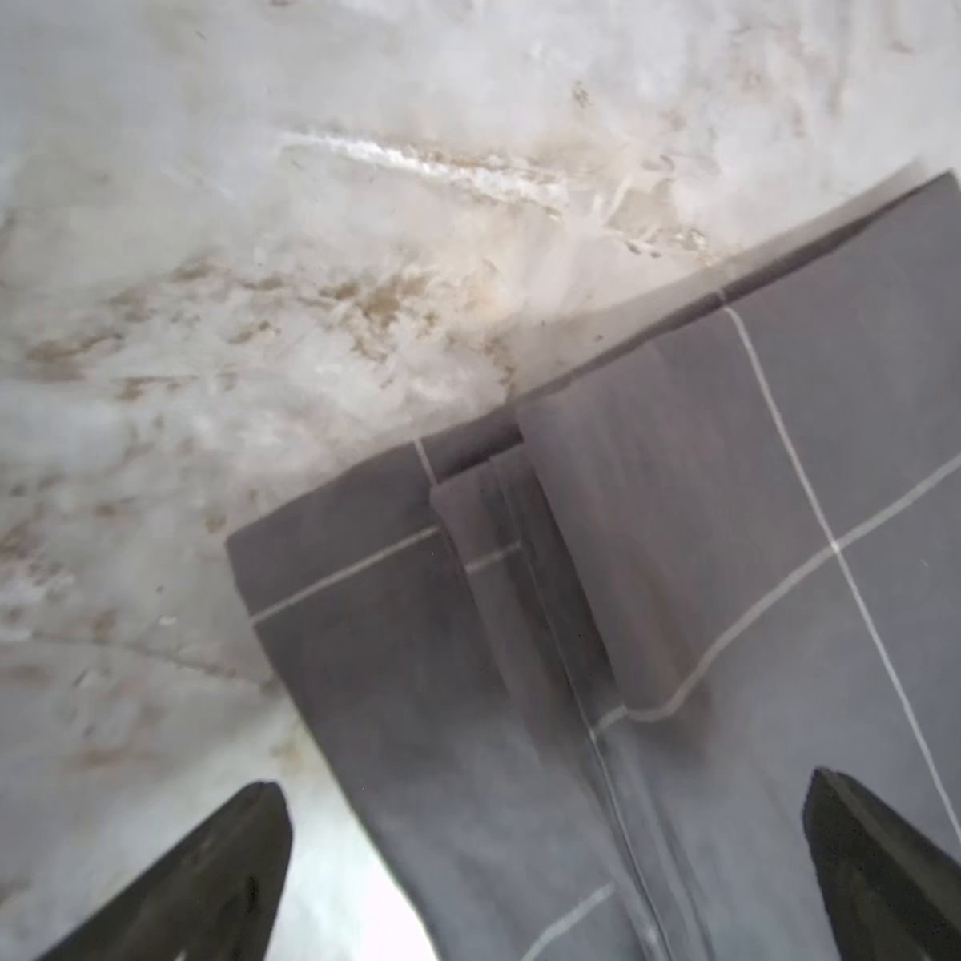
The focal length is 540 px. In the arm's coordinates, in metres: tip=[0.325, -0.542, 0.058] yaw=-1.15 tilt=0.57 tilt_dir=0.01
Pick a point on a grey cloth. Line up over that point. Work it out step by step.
Grey cloth: pixel (741, 565)
Going straight down, the gripper lands at: (515, 722)
Gap right in the image ≈ 0.055 m
Gap up in the image ≈ 0.035 m
Image right, in the arm's axes = (cos(yaw), sin(yaw)) = (cos(-1.15), sin(-1.15)) = (0.408, -0.913)
Image up, in the arm's axes = (-sin(yaw), cos(yaw)) = (0.913, 0.408)
Move = gap right · image right + gap up · image up = 0.055 · (0.408, -0.913) + 0.035 · (0.913, 0.408) = (0.054, -0.036) m
Target = tip + move = (0.325, -0.542) + (0.054, -0.036) = (0.379, -0.578) m
Distance to move = √(0.054² + (-0.036)²) = 0.065 m
Lined up to begin with (within 0.02 m)? 0.065 ≥ 0.02, so no
